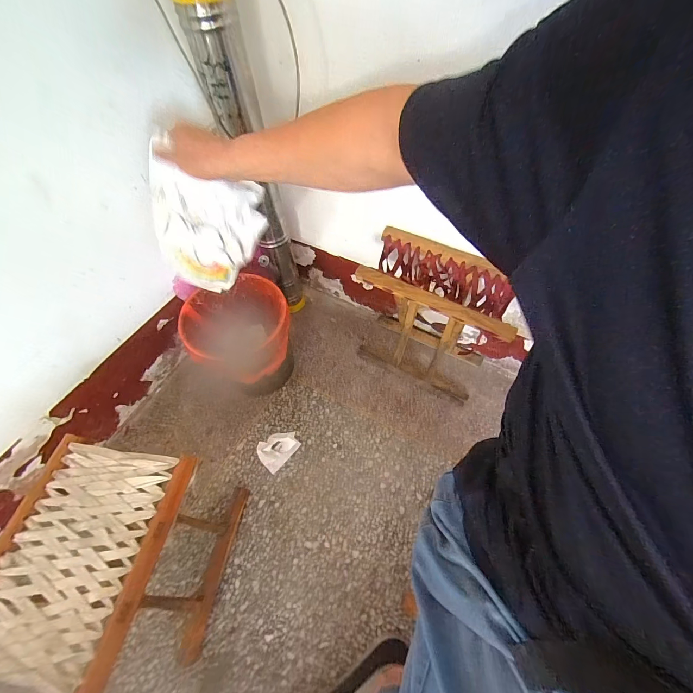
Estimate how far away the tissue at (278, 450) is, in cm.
84.1
